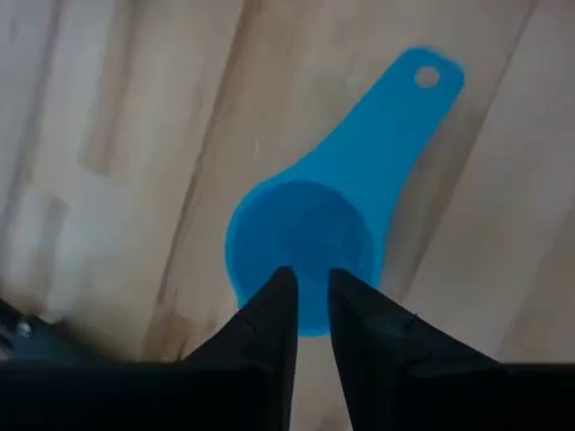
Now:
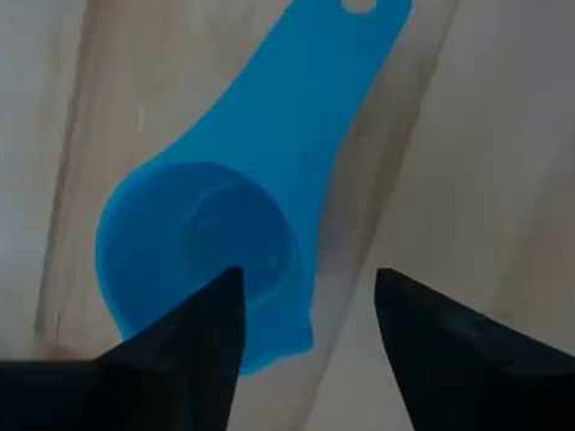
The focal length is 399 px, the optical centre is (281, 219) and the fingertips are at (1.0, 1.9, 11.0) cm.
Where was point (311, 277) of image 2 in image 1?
[380, 269]
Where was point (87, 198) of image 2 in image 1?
[210, 203]
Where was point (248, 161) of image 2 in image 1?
[344, 182]
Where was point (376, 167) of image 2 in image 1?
[435, 191]
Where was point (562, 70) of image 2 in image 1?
out of view
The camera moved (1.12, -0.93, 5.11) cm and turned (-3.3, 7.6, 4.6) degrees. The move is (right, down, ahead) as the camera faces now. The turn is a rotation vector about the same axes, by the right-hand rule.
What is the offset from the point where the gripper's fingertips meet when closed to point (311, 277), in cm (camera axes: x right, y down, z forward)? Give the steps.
Same point in image 1: (380, 269)
Lens distortion: small
With the camera's turn undone = (380, 269) rotated by (3.3, -7.6, -4.6) degrees = (328, 239)
Shift in y = 239 - 277 = -38 px
Pixels from centre = 239 - 219 = 20 px
Depth = (focal length × move down - pixels from centre × move ahead) / shift = (399 × (-0.93) - 20 × 5.11) / (-38) = (-371.07 - 102.2) / (-38) = -473.27 / (-38) = 12.5 cm
Right of the camera = (x - centre x) × depth / focal length = (311 - 281) × 12.5 / 399 = 0.9 cm
Down from the camera = (y - centre y) × depth / focal length = (277 - 219) × 12.5 / 399 = 1.8 cm
Offset = (right, down, depth) - fingertips = (0.9, 1.8, 12.5) - (1.0, 1.9, 11.0) = (-0.1, -0.1, 1.5) cm
Between the fingers? maybe
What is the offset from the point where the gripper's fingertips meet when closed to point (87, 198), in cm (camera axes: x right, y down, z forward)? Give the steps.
Same point in image 1: (210, 203)
Lens distortion: small
With the camera's turn undone = (210, 203) rotated by (3.3, -7.6, -4.6) degrees = (151, 187)
Shift in x = 151 - 87 = 64 px
Pixels from centre = 151 - 281 = -130 px
Depth = (focal length × move right - pixels from centre × move ahead) / shift = (399 × 1.12 - (-130) × 5.11) / 64 = (446.88 - (-664.3)) / 64 = 1111.18 / 64 = 17.4 cm
Right of the camera = (x - centre x) × depth / focal length = (87 - 281) × 17.4 / 399 = -8.5 cm
Down from the camera = (y - centre y) × depth / focal length = (198 - 219) × 17.4 / 399 = -0.9 cm
Offset = (right, down, depth) - fingertips = (-8.5, -0.9, 17.4) - (1.0, 1.9, 11.0) = (-9.5, -2.8, 6.4) cm
Between the fingers? no
